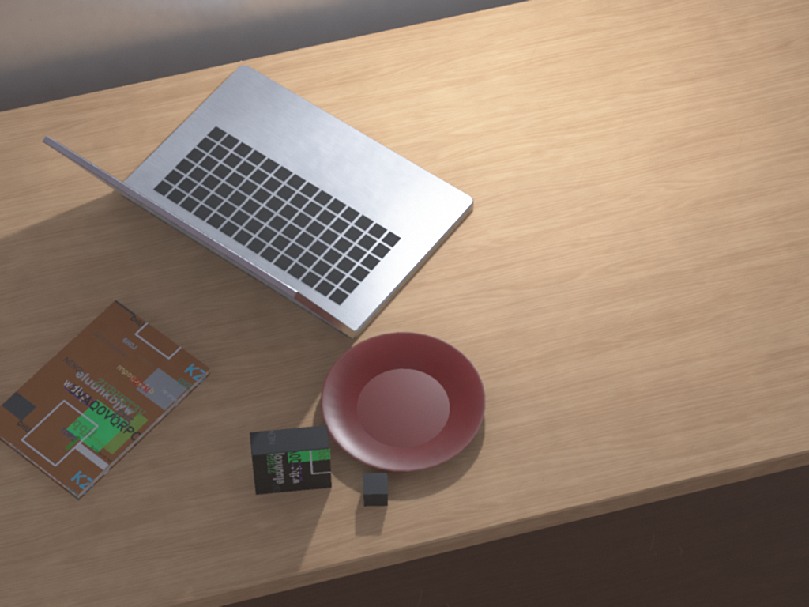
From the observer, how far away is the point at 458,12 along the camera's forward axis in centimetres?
309.7

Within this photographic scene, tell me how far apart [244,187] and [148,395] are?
288mm

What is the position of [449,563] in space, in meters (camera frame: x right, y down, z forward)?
(0.062, 0.362, 3.602)

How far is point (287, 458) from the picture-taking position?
2.624 metres

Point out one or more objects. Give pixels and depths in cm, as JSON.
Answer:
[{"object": "plate", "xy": [403, 401], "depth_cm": 273.7}, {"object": "book", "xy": [98, 398], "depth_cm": 273.3}]

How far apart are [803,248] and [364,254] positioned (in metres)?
0.483

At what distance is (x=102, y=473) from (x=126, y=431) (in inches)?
2.08

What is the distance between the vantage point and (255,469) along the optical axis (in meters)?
2.635

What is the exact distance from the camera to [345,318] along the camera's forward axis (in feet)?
9.146

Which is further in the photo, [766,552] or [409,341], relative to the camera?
[766,552]

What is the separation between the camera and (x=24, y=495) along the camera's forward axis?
2680 millimetres

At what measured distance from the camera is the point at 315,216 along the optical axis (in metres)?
2.865

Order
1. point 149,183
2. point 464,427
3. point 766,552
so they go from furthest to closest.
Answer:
point 766,552 > point 149,183 > point 464,427

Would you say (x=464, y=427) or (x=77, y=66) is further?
(x=77, y=66)

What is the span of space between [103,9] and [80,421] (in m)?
0.502

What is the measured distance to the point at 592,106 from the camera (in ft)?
9.731

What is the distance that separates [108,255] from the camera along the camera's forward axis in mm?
2852

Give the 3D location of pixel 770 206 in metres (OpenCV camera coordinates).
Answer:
(0.408, -0.108, 2.884)
